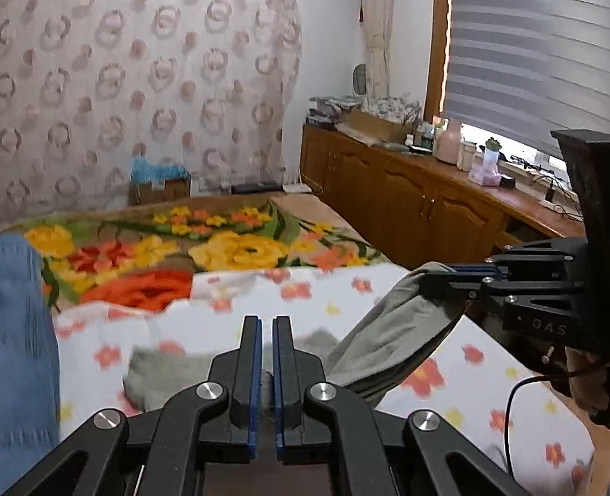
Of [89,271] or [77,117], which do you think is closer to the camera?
[89,271]

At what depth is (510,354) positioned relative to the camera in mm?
375

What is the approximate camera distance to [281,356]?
97mm

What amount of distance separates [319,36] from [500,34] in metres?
1.15

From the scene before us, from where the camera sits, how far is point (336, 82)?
2.08 metres

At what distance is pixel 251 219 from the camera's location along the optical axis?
121.8cm

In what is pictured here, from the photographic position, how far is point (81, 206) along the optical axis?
158.4 cm

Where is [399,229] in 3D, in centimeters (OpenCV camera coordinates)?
(48.1, -9.4, 164.4)

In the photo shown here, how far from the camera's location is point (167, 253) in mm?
908

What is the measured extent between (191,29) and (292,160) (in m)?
1.07

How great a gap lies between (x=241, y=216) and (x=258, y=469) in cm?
107.8

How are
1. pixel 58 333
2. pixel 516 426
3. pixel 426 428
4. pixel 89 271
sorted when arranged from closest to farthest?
pixel 426 428, pixel 516 426, pixel 58 333, pixel 89 271

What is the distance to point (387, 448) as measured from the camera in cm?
6.5

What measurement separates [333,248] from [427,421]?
1.04 metres

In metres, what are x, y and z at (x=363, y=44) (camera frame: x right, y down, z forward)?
(0.434, -1.368, 1.930)

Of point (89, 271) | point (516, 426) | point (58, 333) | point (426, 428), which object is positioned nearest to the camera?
point (426, 428)

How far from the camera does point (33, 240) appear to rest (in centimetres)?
81.3

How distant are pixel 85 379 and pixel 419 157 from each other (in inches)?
67.04

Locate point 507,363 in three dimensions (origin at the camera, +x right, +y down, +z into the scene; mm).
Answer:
(269, 148, 358)

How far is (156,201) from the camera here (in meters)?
1.59

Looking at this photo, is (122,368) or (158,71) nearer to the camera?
(122,368)

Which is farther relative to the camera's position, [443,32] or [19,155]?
[443,32]

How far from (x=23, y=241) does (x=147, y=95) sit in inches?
63.95
